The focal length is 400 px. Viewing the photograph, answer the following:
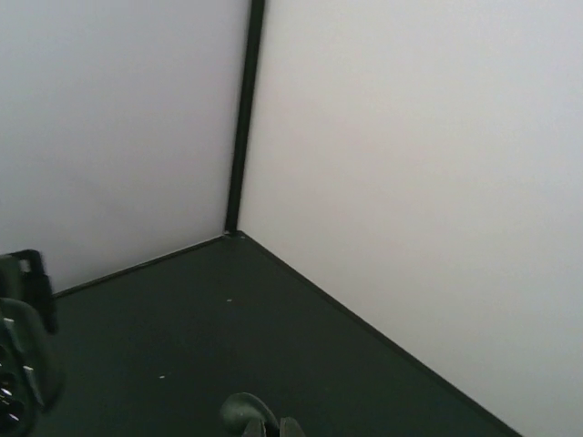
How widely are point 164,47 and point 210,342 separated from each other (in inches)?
22.16

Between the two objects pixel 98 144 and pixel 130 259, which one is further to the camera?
pixel 130 259

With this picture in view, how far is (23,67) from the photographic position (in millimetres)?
577

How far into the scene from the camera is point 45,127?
0.637 m

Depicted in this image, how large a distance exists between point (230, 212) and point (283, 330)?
1.315ft

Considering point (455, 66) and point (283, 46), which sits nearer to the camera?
point (455, 66)

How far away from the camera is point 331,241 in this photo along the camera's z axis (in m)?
0.867

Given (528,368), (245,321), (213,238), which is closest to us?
(528,368)

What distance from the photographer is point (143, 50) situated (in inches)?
27.79

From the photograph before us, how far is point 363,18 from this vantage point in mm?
694

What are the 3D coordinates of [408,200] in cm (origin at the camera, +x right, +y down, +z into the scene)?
(20.7, -3.2, 72.0)

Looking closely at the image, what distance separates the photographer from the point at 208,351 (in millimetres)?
698

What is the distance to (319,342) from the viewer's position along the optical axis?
2.527 ft

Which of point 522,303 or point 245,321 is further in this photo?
point 245,321

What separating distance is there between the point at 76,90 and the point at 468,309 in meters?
0.768

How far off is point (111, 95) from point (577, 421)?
0.928 m

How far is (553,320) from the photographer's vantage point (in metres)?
0.607

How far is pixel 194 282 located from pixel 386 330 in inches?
16.41

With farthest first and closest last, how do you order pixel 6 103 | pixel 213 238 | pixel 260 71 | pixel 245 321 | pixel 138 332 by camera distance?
pixel 213 238
pixel 260 71
pixel 245 321
pixel 138 332
pixel 6 103

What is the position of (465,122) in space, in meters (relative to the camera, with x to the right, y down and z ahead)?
(0.265, -0.147, 0.621)

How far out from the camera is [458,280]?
2.270 ft

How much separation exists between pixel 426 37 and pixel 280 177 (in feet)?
1.390

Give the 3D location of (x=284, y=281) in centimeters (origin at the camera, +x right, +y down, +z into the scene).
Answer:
(-1.7, 14.7, 91.7)
